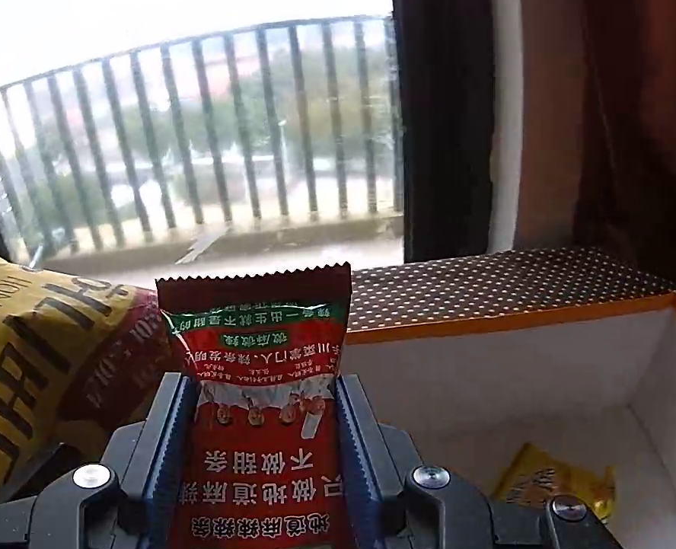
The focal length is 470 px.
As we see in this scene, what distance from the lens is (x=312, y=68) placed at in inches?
23.70

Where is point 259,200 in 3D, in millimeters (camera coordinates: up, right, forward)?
(113, -119, 698)

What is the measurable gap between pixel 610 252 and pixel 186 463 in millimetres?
577

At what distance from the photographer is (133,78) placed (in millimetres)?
571

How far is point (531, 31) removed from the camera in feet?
1.475

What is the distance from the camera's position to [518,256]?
0.533 metres

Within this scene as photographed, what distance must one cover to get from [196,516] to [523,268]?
0.497 m

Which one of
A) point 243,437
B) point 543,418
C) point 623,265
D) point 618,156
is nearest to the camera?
point 243,437

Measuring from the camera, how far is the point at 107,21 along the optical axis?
20.47 inches

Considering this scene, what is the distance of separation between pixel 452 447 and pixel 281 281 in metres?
0.244

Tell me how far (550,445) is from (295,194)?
51.7cm

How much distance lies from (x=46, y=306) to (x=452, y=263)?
47.8 centimetres

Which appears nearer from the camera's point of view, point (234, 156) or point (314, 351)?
point (314, 351)

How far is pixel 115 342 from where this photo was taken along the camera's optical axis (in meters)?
0.110

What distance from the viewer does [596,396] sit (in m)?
0.312

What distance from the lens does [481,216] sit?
2.140 feet

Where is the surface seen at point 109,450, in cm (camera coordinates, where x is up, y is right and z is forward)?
(-3.4, -4.2, 7.7)

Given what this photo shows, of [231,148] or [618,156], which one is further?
[231,148]

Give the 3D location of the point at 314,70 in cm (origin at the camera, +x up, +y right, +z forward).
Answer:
(28.2, -2.5, 60.4)

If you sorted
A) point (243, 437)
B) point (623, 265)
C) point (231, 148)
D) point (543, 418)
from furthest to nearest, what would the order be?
1. point (231, 148)
2. point (623, 265)
3. point (543, 418)
4. point (243, 437)

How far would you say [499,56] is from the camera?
1.711 feet

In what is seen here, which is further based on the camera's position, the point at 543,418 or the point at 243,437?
the point at 543,418

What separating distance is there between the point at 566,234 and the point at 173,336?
0.604 m
